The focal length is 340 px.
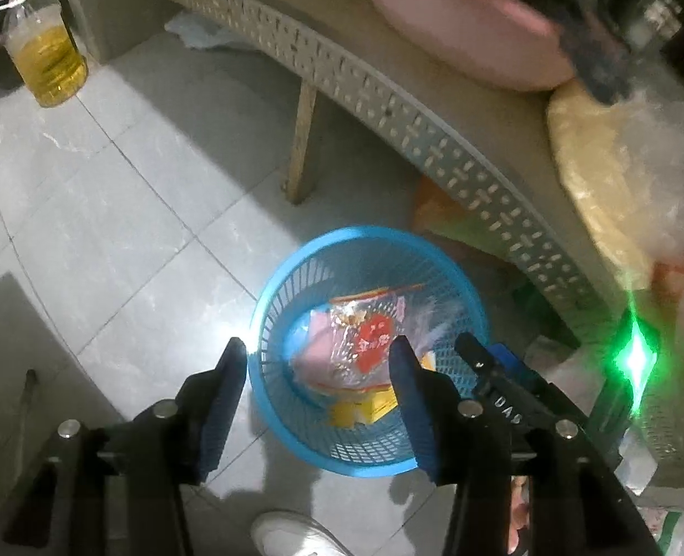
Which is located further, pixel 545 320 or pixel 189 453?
pixel 545 320

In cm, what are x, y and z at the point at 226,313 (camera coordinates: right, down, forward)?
(-17.9, 5.6, 50.8)

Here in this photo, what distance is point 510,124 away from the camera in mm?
234

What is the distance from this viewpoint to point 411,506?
48.9 centimetres

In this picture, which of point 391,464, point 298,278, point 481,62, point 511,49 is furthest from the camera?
point 298,278

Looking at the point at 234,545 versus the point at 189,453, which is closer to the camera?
the point at 189,453

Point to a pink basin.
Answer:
[461,24]

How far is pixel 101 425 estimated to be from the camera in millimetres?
415

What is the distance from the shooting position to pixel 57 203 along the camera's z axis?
0.477 meters

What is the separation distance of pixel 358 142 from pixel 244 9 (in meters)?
0.414

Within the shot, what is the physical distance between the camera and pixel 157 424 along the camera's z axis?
7.1cm

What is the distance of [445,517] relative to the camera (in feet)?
1.619

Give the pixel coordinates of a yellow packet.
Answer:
(362, 410)

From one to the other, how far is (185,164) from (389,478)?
0.658 metres

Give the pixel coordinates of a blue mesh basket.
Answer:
(284, 286)

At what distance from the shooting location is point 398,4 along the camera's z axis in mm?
202

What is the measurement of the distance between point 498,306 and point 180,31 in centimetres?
95.2

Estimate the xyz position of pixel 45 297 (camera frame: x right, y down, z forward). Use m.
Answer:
(-0.524, 0.042, 0.436)

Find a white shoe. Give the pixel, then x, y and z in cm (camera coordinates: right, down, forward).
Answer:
(317, 551), at (-2.8, 41.1, 38.8)

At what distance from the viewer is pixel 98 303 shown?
46.1cm

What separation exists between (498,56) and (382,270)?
10.74 inches

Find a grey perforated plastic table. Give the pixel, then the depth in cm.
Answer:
(373, 91), 23.8 cm
